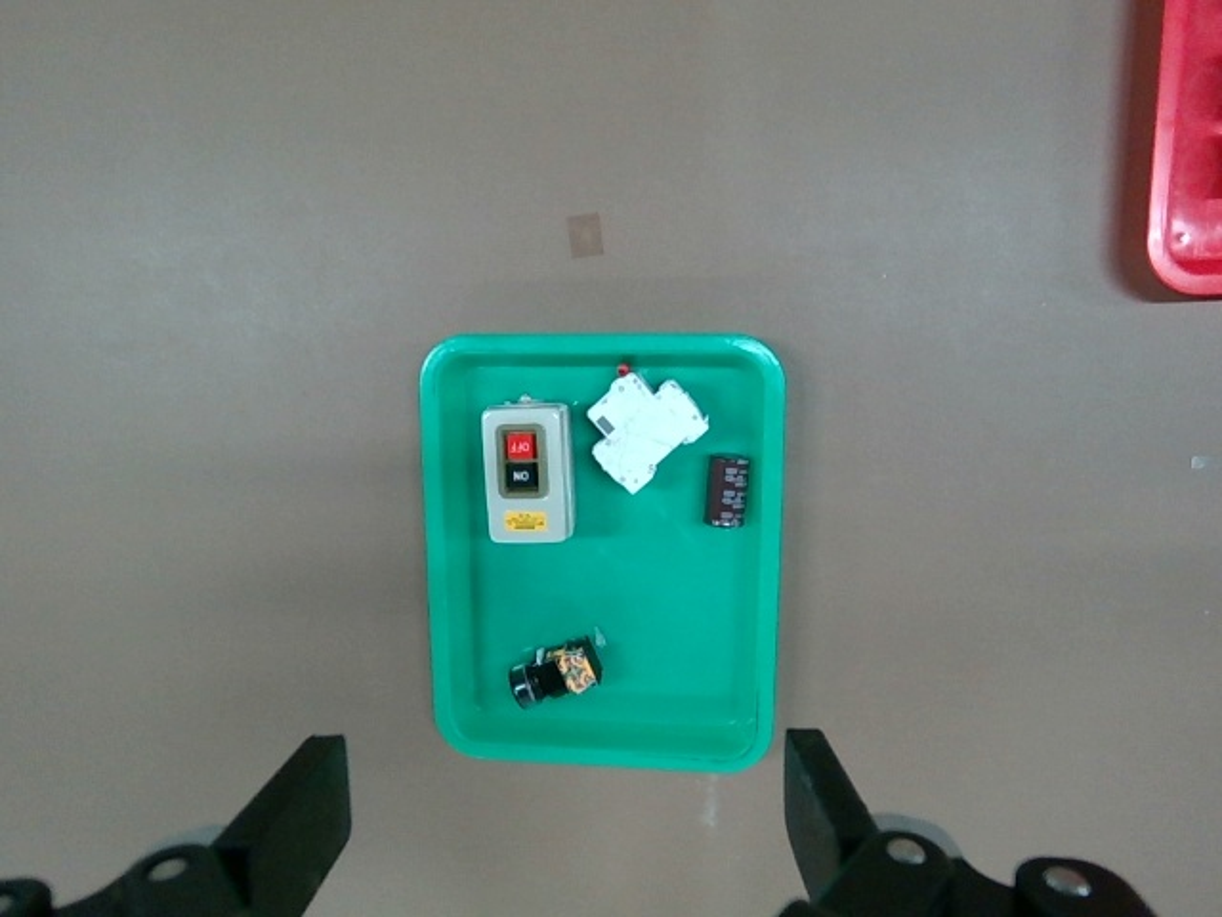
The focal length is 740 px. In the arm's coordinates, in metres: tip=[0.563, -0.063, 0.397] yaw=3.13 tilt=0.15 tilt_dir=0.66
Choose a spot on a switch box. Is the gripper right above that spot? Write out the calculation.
Switch box: pixel (527, 444)
Spot straight below the gripper: (664, 458)
Offset right in the image ≈ -0.094 m
Offset up in the image ≈ 0.014 m
Image right, in the arm's axes = (cos(yaw), sin(yaw)) = (cos(3.13), sin(3.13)) = (-1.000, 0.012)
Image up, in the arm's axes = (-sin(yaw), cos(yaw)) = (-0.012, -1.000)
Move = offset right × image right + offset up × image up = -0.094 × (-1.000, 0.012) + 0.014 × (-0.012, -1.000) = (0.094, -0.015) m
New position = tip + move = (0.563, -0.063) + (0.094, -0.015) = (0.657, -0.078) m
Length of the move = √(0.094² + (-0.015)²) = 0.095 m
Lined up (within 0.02 m)? 0.095 ≥ 0.02, so no
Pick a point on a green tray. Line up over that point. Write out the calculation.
Green tray: pixel (680, 593)
Spot straight below the gripper: (664, 458)
Offset right in the image ≈ 0.011 m
Offset up in the image ≈ -0.109 m
Image right, in the arm's axes = (cos(yaw), sin(yaw)) = (cos(3.13), sin(3.13)) = (-1.000, 0.012)
Image up, in the arm's axes = (-sin(yaw), cos(yaw)) = (-0.012, -1.000)
Move = offset right × image right + offset up × image up = 0.011 × (-1.000, 0.012) + (-0.109) × (-0.012, -1.000) = (-0.010, 0.109) m
New position = tip + move = (0.563, -0.063) + (-0.010, 0.109) = (0.553, 0.046) m
Length of the move = √((-0.010)² + 0.109²) = 0.109 m
Lined up to begin with (within 0.02 m)? 0.109 ≥ 0.02, so no
